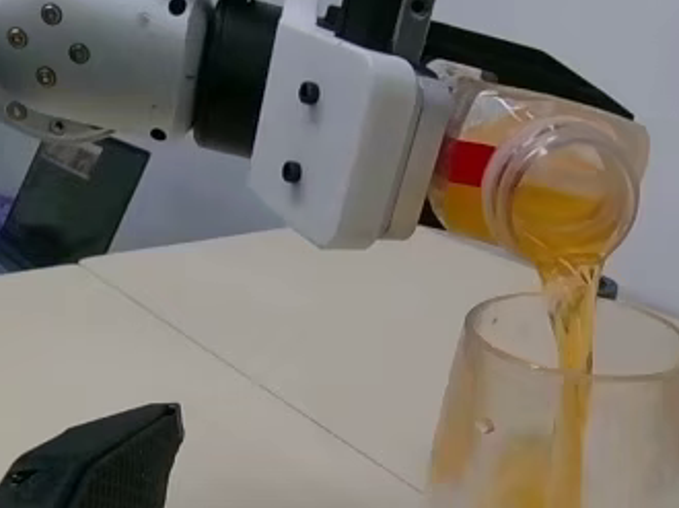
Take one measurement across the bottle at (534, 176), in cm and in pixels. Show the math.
Real size ~ 3.9 cm
Edges: (516, 254), (554, 98)
Size in pixels = sqrt((554 - 516)**2 + (254 - 98)**2) = 161 px
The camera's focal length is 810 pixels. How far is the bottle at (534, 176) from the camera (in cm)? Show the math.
Distance = focal length * real size / size in pixels = 810 * 3.9 / 161 = 19.6 cm
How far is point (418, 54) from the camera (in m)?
0.223
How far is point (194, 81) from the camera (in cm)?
22.2
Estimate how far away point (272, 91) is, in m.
0.193
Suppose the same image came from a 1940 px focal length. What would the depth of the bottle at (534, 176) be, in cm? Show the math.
Distance = focal length * real size / size in pixels = 1940 * 3.9 / 161 = 47.0 cm
